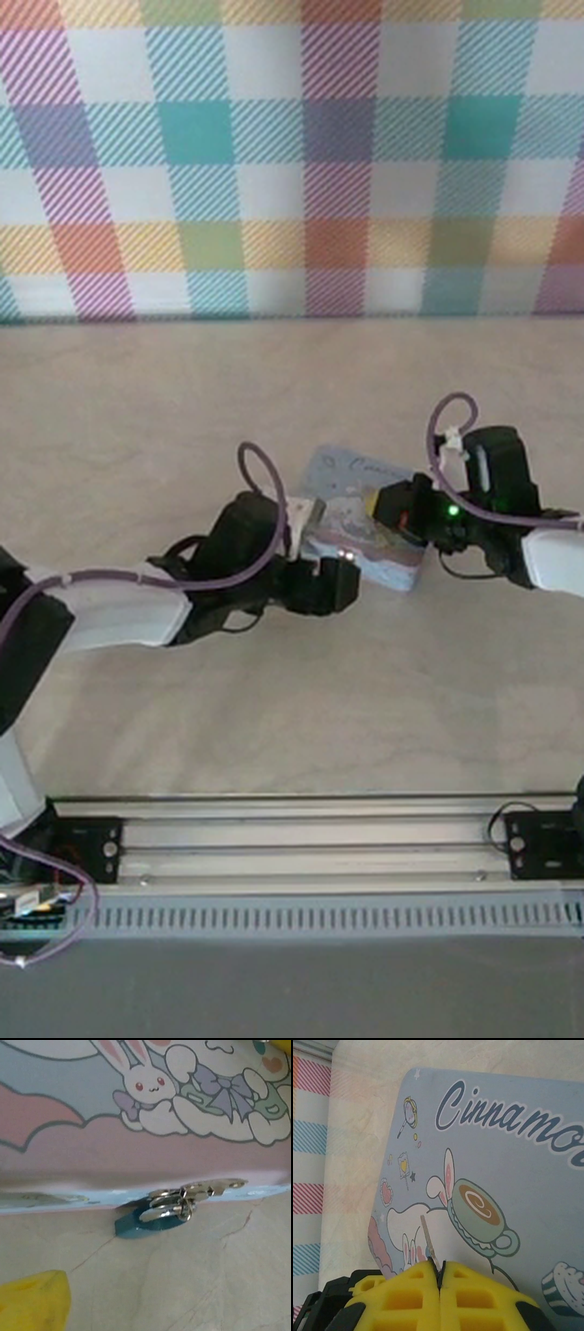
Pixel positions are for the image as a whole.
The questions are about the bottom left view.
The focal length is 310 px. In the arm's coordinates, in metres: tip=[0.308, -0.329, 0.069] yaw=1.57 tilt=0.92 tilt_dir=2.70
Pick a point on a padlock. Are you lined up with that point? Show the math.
Padlock: at (141, 1223)
Spot straight below the gripper: (126, 1285)
Gap right in the image ≈ -0.004 m
Gap up in the image ≈ 0.022 m
Image right, in the arm's axes = (cos(yaw), sin(yaw)) = (cos(1.57), sin(1.57)) = (0.001, 1.000)
Image up, in the arm's axes = (-sin(yaw), cos(yaw)) = (-1.000, 0.001)
Move = gap right × image right + gap up × image up = -0.004 × (0.001, 1.000) + 0.022 × (-1.000, 0.001) = (-0.022, -0.004) m
New position = tip + move = (0.308, -0.329) + (-0.022, -0.004) = (0.286, -0.333) m
Distance to move = √((-0.022)² + (-0.004)²) = 0.022 m
Lined up (within 0.02 m)? 0.022 ≥ 0.02, so no
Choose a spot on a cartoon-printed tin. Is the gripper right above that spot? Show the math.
Cartoon-printed tin: at (168, 1085)
Spot straight below the gripper: (126, 1285)
Gap right in the image ≈ -0.019 m (measured parallel to the ground, though from here the point appears right of the landing spot)
Gap up in the image ≈ 0.048 m
Image right, in the arm's axes = (cos(yaw), sin(yaw)) = (cos(1.57), sin(1.57)) = (0.001, 1.000)
Image up, in the arm's axes = (-sin(yaw), cos(yaw)) = (-1.000, 0.001)
Move = gap right × image right + gap up × image up = -0.019 × (0.001, 1.000) + 0.048 × (-1.000, 0.001) = (-0.048, -0.019) m
New position = tip + move = (0.308, -0.329) + (-0.048, -0.019) = (0.260, -0.348) m
Distance to move = √((-0.048)² + (-0.019)²) = 0.052 m
Lined up (within 0.02 m)? 0.052 ≥ 0.02, so no
